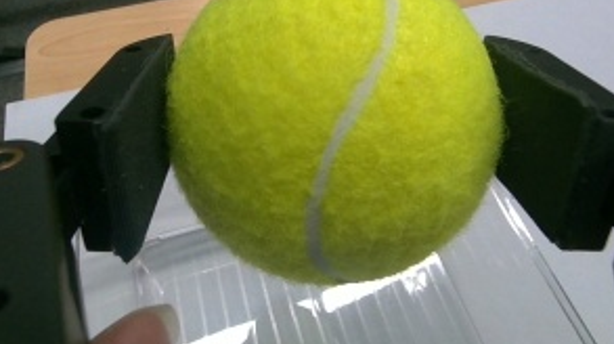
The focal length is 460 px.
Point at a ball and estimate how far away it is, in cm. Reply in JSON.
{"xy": [336, 116], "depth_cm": 7.7}
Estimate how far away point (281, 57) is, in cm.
8.0
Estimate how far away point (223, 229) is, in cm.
9.2
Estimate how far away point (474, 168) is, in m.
0.088
